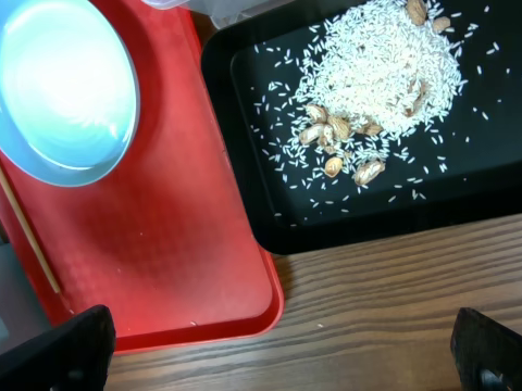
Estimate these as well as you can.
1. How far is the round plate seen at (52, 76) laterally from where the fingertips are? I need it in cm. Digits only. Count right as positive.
-22.8
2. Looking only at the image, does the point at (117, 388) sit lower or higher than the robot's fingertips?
lower
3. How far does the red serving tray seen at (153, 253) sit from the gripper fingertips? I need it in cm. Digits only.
31.6
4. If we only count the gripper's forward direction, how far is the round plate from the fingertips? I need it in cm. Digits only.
28.7
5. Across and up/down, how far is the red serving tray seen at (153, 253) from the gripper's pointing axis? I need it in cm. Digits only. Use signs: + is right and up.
(-14.0, -14.3)
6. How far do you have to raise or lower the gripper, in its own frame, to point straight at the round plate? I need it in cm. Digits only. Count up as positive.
3.4
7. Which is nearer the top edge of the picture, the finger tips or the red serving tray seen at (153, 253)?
the red serving tray seen at (153, 253)
